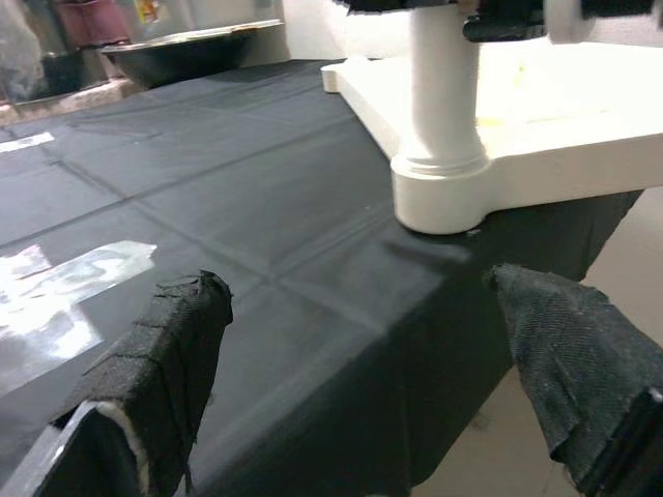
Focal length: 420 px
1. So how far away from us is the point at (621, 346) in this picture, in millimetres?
63 millimetres
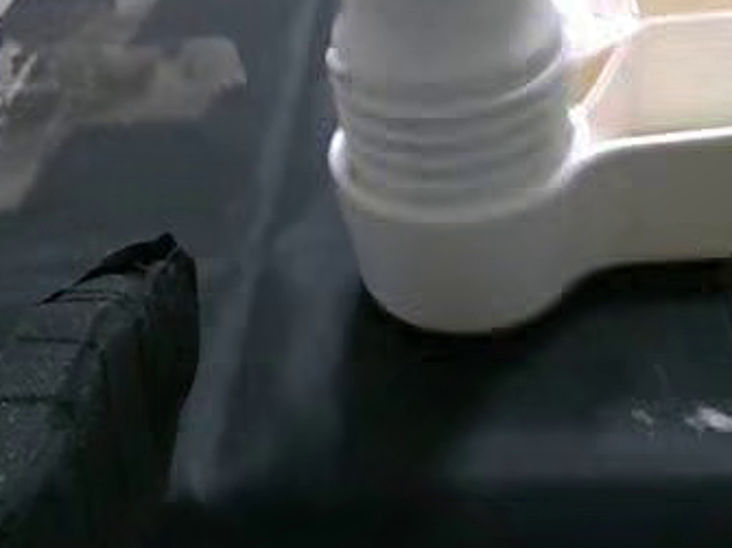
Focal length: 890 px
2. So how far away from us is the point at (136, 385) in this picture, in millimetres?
84 millimetres
